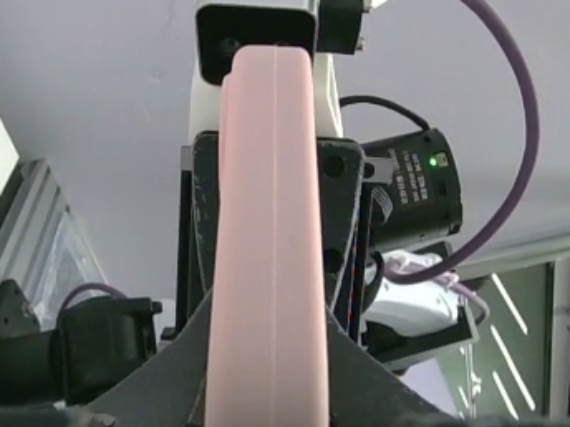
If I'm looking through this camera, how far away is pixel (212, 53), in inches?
9.1 inches

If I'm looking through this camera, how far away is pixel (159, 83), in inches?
29.3 inches

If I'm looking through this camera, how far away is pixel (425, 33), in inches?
28.9 inches

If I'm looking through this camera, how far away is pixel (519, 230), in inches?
36.0 inches

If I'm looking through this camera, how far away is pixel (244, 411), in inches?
3.0 inches

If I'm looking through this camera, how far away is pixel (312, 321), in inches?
3.3 inches

